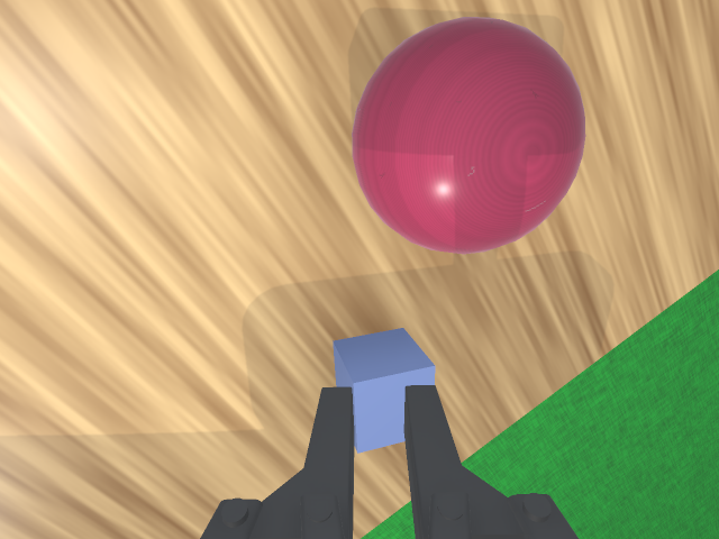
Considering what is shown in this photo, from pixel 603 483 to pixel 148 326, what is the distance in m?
1.670

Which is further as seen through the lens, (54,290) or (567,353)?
(567,353)

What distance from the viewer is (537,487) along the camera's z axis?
1.339 m

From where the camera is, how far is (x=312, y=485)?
0.086m

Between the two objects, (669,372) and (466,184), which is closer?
(466,184)

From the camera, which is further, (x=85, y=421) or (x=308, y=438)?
(x=308, y=438)

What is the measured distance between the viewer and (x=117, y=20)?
128 millimetres

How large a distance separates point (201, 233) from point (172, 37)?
2.38 inches

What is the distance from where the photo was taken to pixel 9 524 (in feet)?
0.556

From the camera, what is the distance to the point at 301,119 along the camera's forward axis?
15.1 centimetres

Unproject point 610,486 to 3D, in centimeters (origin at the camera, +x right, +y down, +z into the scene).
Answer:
(81.5, 70.5, 144.5)

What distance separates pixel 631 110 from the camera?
18.8 centimetres

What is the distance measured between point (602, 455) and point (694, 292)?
55.9cm

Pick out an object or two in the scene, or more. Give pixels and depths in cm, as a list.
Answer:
- ball (469, 135): 10.2 cm
- cube (380, 383): 15.8 cm

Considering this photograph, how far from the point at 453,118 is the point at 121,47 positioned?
100 mm

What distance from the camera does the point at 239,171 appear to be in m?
0.151

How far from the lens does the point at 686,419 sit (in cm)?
144.2

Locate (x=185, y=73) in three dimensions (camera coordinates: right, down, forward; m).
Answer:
(-0.053, -0.060, 0.137)
